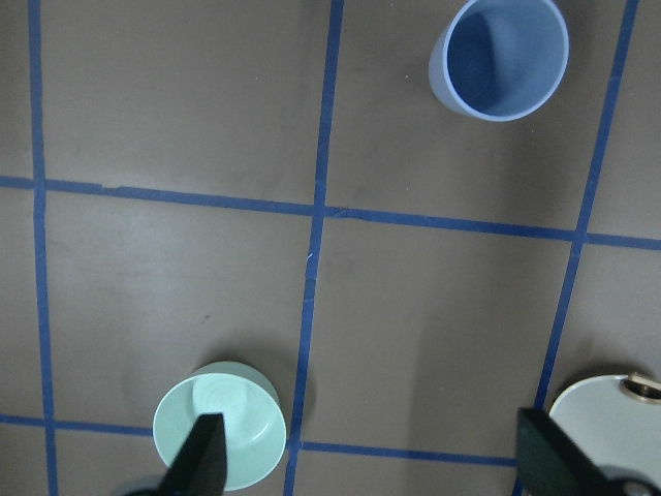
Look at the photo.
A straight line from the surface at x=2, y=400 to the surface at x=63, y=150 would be 0.260m long.
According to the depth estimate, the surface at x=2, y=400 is 0.468m from the camera.
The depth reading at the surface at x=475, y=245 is 0.431m.
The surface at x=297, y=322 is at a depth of 0.449m.
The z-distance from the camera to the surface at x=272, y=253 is 0.432m.
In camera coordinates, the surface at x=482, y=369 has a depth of 0.461m.
